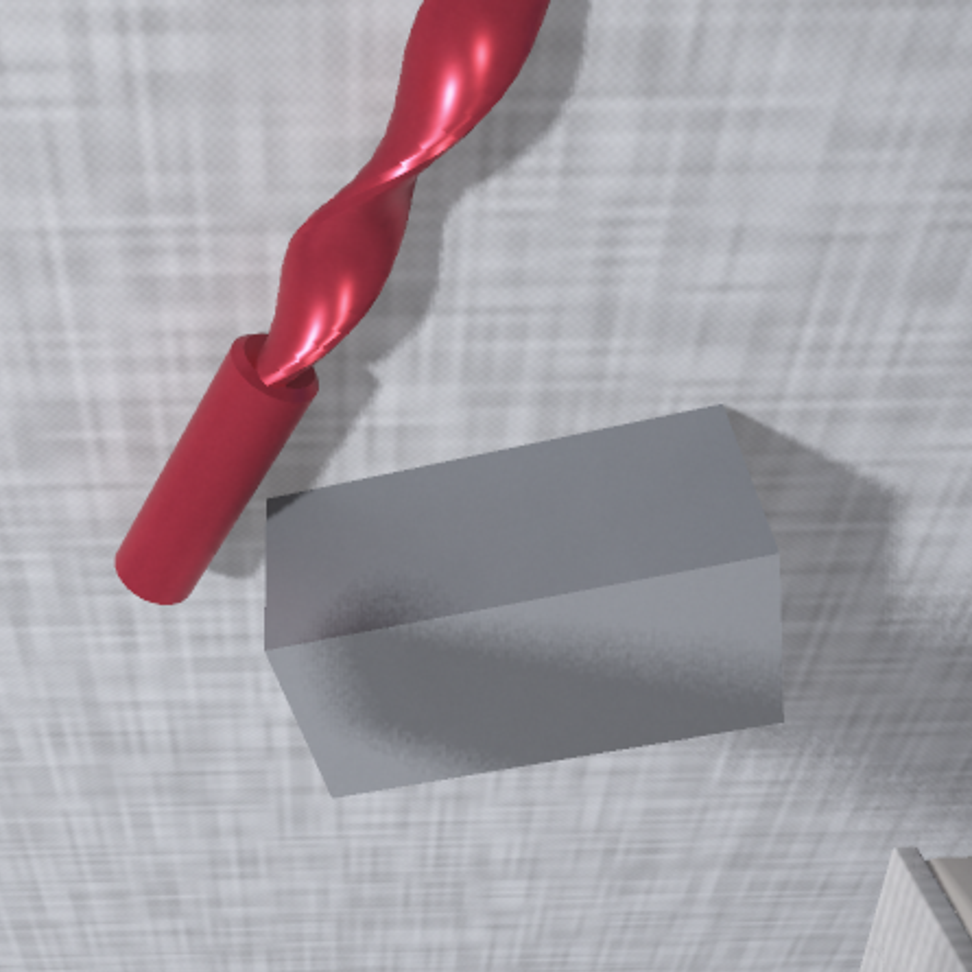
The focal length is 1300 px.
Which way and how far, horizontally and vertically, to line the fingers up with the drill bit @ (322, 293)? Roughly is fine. 0 centimeters to the right; 3 centimeters up
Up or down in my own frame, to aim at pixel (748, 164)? Up
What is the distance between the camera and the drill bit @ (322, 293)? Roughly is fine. 14 centimeters
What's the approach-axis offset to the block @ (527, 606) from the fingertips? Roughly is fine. 6 centimeters
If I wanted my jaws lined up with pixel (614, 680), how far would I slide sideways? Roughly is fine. 4 centimeters to the right
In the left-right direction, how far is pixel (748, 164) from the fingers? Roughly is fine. 5 centimeters to the right
